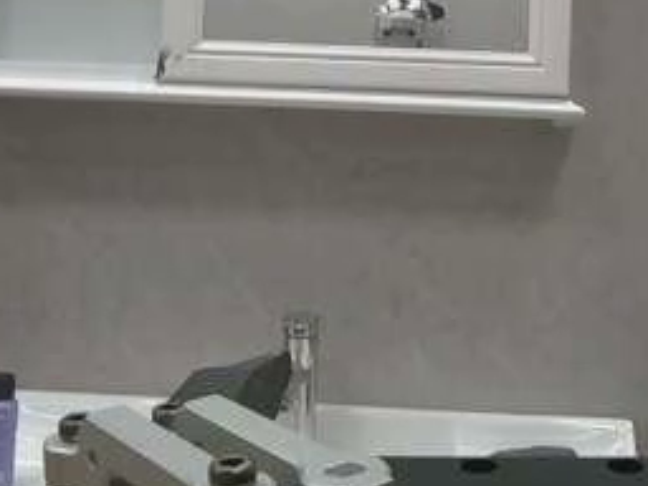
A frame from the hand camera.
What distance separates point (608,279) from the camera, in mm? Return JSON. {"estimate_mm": 1171}
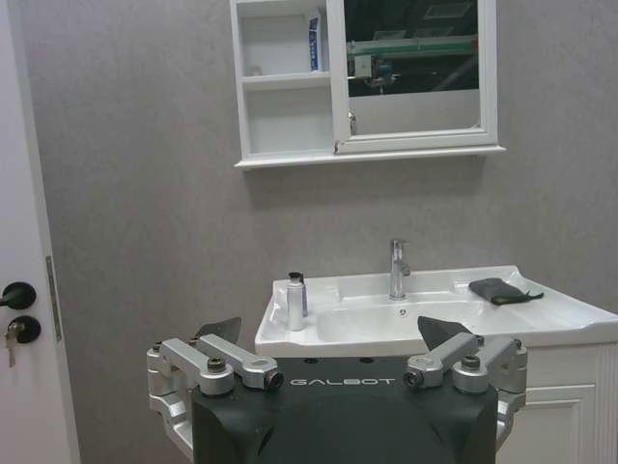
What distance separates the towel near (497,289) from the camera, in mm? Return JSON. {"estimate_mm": 1094}
